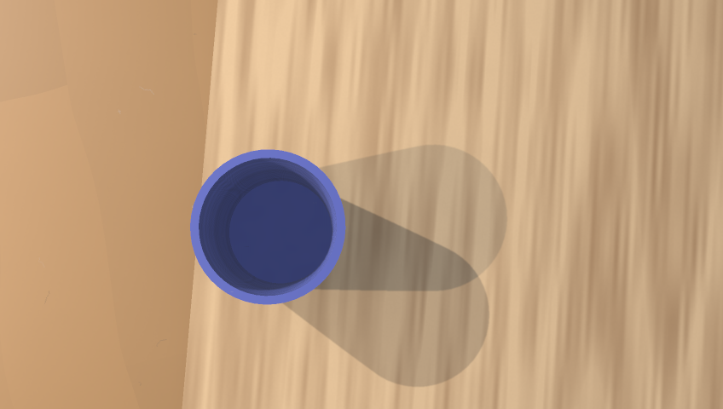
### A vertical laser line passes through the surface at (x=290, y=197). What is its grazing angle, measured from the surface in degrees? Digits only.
90

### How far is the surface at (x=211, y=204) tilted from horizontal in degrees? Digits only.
86

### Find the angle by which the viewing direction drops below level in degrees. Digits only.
86

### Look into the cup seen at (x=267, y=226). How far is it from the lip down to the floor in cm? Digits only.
3.9

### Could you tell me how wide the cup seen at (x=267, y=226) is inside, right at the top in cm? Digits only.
4.4

